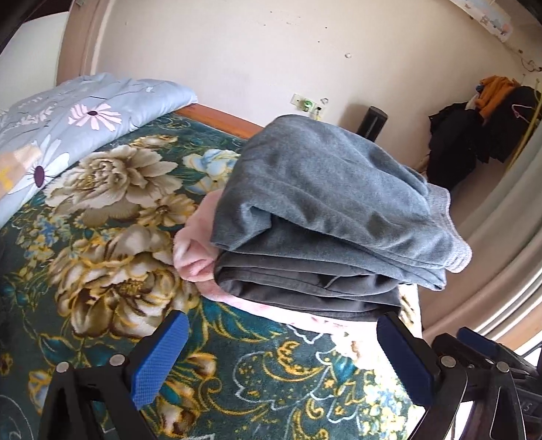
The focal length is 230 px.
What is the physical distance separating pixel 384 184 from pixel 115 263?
13.26 inches

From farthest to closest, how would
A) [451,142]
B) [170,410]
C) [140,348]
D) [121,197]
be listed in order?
[451,142] → [121,197] → [170,410] → [140,348]

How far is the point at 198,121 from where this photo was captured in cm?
65.8

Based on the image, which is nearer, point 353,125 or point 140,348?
point 140,348

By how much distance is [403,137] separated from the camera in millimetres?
1377

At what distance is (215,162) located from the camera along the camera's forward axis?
48.9 centimetres

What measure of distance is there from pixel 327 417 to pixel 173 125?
72.3cm

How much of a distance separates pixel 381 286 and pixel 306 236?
0.340ft

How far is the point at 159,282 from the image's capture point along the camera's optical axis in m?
0.25

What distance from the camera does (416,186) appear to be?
23.5 cm

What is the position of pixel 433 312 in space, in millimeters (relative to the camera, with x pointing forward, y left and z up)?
(848, -807, -435)

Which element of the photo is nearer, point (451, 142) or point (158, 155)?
point (158, 155)

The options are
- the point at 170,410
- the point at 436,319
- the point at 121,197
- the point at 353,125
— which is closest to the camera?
the point at 170,410

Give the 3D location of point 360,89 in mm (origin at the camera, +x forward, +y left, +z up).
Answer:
(1322, -602, 932)

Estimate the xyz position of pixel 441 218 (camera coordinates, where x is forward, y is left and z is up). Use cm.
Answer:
(22.7, -21.2, 0.8)

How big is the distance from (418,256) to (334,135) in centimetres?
16.2

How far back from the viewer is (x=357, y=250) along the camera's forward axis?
0.19 m

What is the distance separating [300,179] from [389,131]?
1588mm

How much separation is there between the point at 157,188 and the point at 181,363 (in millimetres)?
299

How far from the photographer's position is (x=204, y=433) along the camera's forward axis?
0.14 metres

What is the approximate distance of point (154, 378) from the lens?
0.216ft

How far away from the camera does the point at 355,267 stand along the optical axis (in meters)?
0.19

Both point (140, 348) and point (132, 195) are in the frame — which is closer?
point (140, 348)
